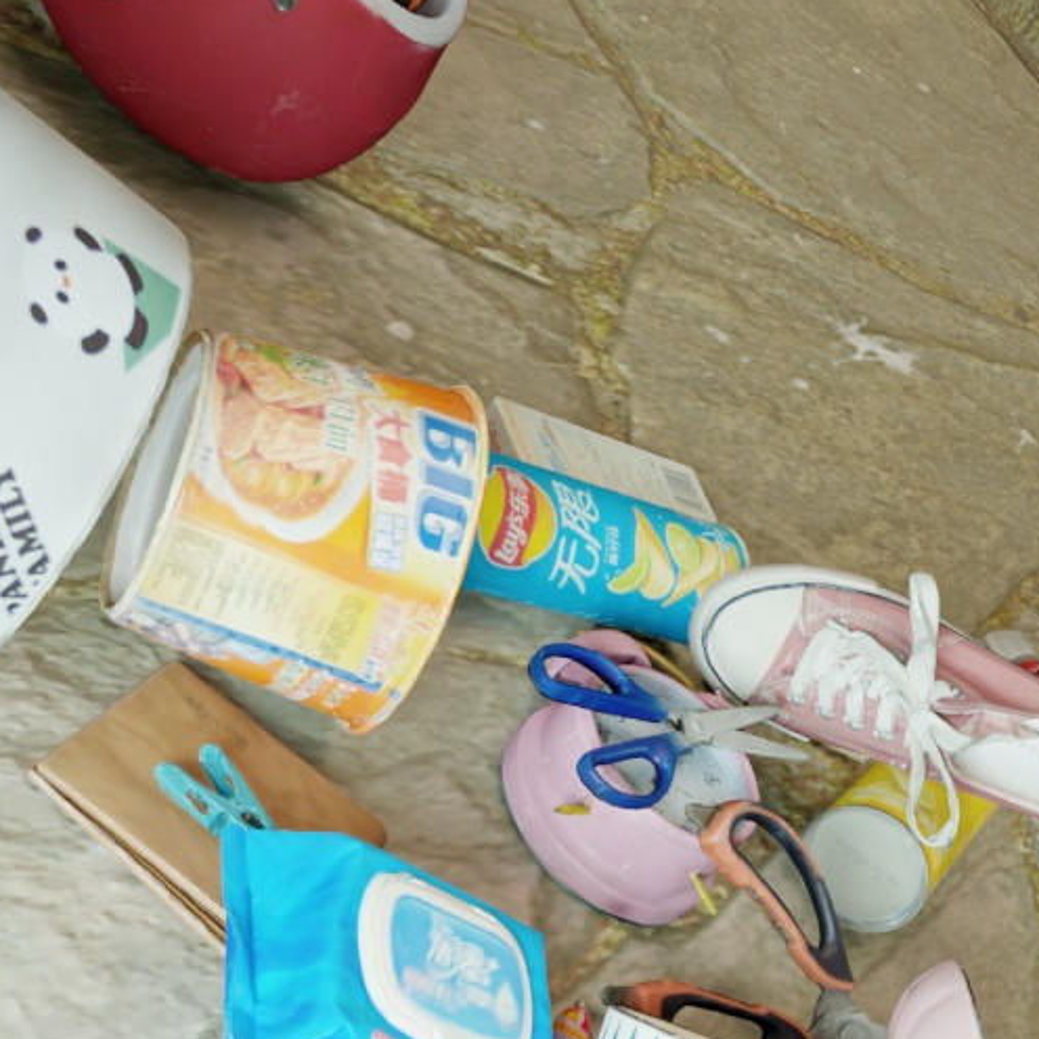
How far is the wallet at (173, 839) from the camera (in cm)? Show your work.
Edges: (176, 661), (373, 844)
Physical size ≈ 10.2 cm
Size in pixels = √((373 − 176)² + (844 − 661)²) = 269 px
Focal length ≈ 1920 px
Depth = focal length × physical size ÷ size in pixels = 1920 × 10.2 ÷ 269 = 72.8 cm
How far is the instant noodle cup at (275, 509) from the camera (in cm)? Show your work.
Edges: (469, 388), (346, 727)
Physical size ≈ 14.4 cm
Size in pixels = √((469 − 346)² + (727 − 388)²) = 361 px
Depth = focal length × physical size ÷ size in pixels = 1920 × 14.4 ÷ 361 = 76.6 cm
